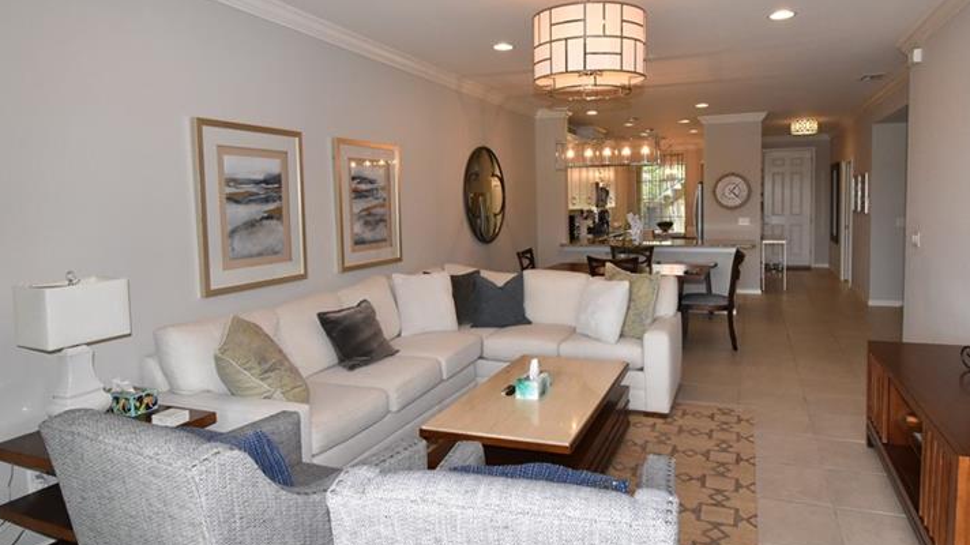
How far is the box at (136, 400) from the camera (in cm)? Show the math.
Edge pixels: (110, 400), (158, 404)
Physical size ≈ 23.5 cm
Size in the image = √((158 − 110)² + (404 − 400)²) = 48 px
Focal length ≈ 580 px
Distance = focal length × physical size ÷ size in the image = 580 × 23.5 ÷ 48 = 284.0 cm
